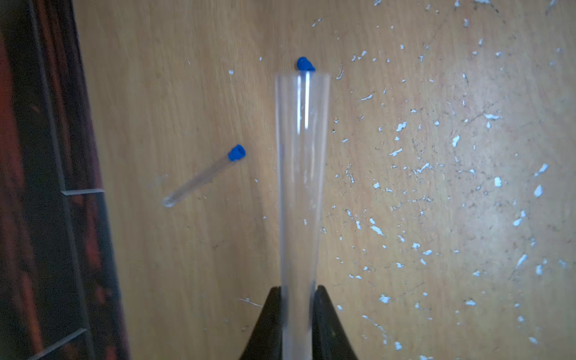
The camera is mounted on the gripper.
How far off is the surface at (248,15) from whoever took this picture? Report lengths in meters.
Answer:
0.25 meters
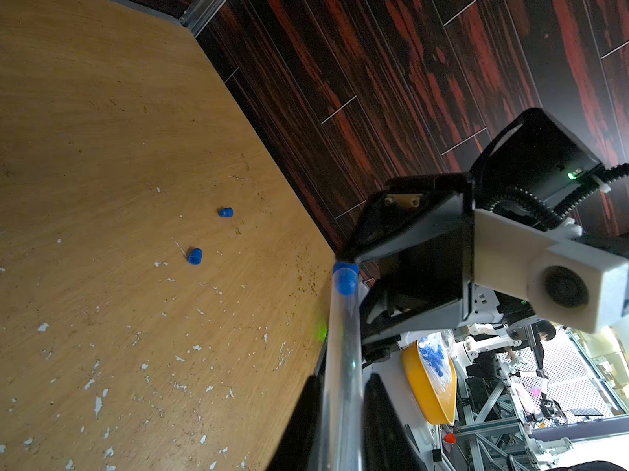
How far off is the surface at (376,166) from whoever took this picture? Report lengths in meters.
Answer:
0.70 meters
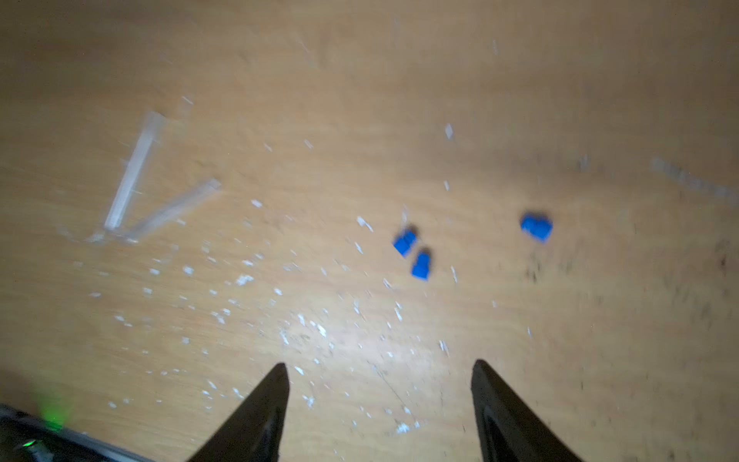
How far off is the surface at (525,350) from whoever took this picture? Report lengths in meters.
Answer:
0.22 meters
